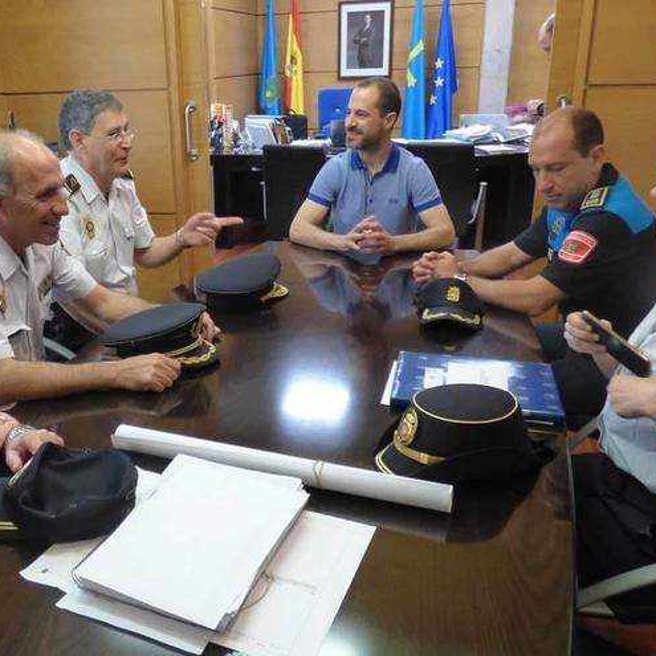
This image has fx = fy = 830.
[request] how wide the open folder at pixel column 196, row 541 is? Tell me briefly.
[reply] Maybe 0.22 m.
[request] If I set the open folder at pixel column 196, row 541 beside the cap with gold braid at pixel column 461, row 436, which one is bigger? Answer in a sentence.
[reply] The open folder is the larger one.
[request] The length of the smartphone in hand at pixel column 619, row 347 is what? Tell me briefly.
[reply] 0.16 m, roughly.
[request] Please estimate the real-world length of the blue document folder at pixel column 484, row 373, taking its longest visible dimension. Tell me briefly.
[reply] Somewhere around 0.33 m.
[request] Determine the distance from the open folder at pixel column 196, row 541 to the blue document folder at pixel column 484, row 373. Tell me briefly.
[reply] 0.78 m or so.
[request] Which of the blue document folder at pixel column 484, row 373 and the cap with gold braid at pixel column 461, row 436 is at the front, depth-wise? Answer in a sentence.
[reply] The closer one is the cap with gold braid.
